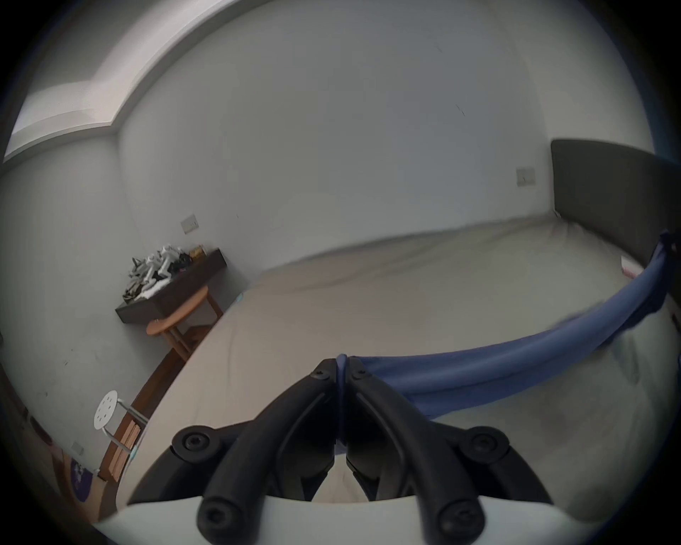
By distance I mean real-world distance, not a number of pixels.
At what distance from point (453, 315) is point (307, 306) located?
49.5cm

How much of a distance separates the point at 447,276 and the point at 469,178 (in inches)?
25.10

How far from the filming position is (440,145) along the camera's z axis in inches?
31.45

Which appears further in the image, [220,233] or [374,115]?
[220,233]

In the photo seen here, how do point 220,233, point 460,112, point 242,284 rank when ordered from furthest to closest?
point 242,284 → point 220,233 → point 460,112

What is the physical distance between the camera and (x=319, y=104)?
0.769 metres

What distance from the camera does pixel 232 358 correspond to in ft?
1.845

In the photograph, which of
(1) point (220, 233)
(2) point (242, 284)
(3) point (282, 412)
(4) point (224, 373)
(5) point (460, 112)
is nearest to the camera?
(3) point (282, 412)

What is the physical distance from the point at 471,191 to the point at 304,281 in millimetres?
988

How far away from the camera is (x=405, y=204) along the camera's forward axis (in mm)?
969

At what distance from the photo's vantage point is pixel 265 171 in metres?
0.957

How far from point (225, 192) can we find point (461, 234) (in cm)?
134.0

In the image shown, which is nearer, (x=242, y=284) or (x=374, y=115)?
(x=374, y=115)

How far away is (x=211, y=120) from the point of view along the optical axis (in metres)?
0.809

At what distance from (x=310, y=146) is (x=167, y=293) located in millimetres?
1052

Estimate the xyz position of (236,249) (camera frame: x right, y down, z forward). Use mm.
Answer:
(-681, -153, 1205)

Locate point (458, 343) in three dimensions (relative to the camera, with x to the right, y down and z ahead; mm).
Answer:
(274, 162, 399)

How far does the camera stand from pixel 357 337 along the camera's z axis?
1.718 ft

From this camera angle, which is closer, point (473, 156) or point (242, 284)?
point (473, 156)

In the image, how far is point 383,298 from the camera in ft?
2.120

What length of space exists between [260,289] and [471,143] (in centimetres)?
135.4

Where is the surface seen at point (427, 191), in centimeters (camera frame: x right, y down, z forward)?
(44.4, -42.3, 92.0)

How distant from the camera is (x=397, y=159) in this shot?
86.6 centimetres
